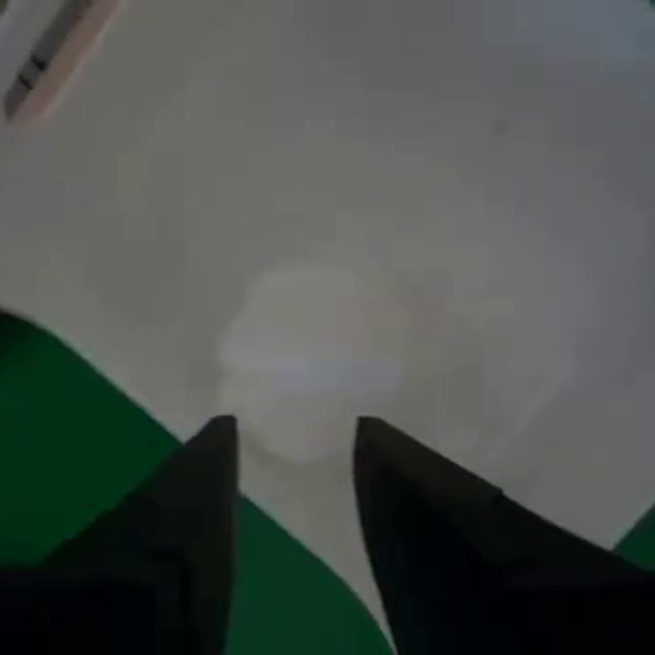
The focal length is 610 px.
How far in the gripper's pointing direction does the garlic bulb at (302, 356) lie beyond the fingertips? 95 millimetres
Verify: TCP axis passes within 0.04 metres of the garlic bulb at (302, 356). Yes
